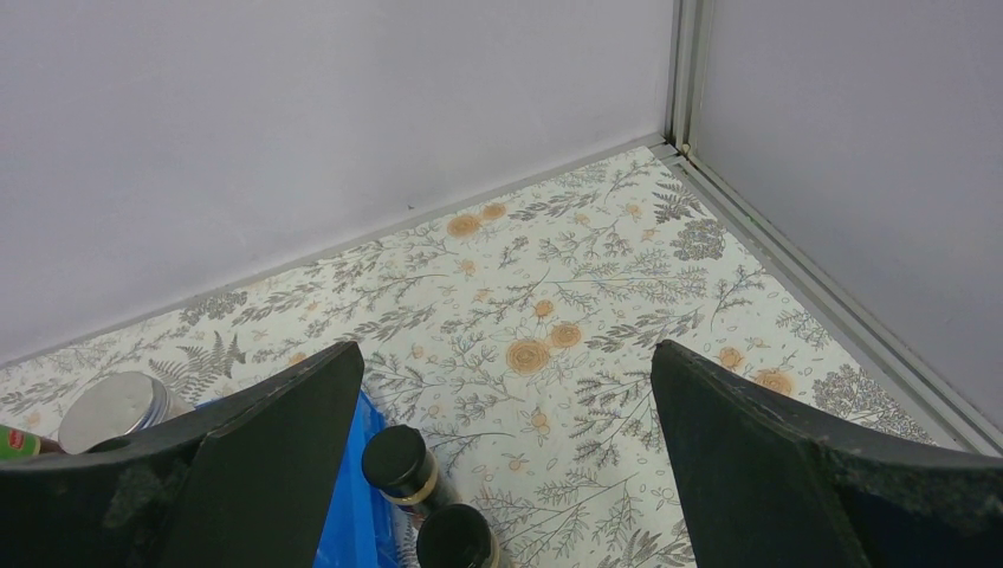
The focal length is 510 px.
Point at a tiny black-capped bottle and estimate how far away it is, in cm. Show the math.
Pixel: (402, 472)
Opposite edges: (381, 490), (434, 457)
Span in pixels = √((434 - 381)² + (490 - 457)²) = 62 px
Actual span ≈ 3.7 cm
Depth = focal length · actual span / span in pixels = 510 · 3.7 / 62 = 30.4 cm
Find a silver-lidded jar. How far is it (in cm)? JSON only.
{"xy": [127, 402], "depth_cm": 31.0}
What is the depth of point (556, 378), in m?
0.45
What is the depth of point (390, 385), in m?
0.48
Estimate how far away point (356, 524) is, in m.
0.31
